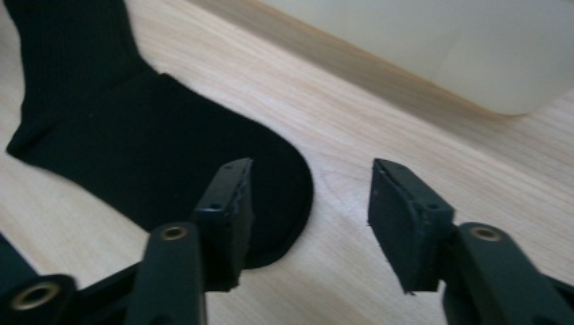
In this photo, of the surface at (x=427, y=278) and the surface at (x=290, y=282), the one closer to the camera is the surface at (x=427, y=278).
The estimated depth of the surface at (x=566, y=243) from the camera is 14cm.
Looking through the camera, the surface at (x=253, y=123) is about 18cm away.
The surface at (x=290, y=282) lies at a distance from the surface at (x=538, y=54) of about 14cm.
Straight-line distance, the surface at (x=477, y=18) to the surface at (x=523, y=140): 8cm.
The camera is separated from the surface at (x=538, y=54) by 12cm.
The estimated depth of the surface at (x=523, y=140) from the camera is 16cm.
